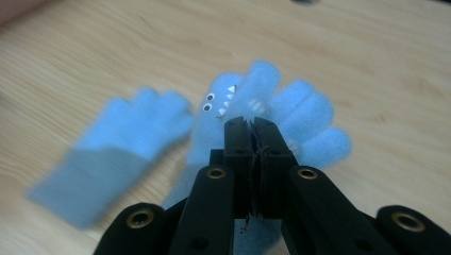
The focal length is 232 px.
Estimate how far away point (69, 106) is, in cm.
21.8
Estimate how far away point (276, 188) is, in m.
0.078
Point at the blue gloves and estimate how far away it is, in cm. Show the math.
Position in the image: (160, 127)
Edges: (52, 210), (174, 92)
Size in the image = sqrt((174 - 52)^2 + (210 - 92)^2) = 170 px
True size ≈ 12.8 cm
Distance = focal length * true size / size in the image = 232 * 12.8 / 170 = 17.5 cm
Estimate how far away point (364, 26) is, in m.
0.292
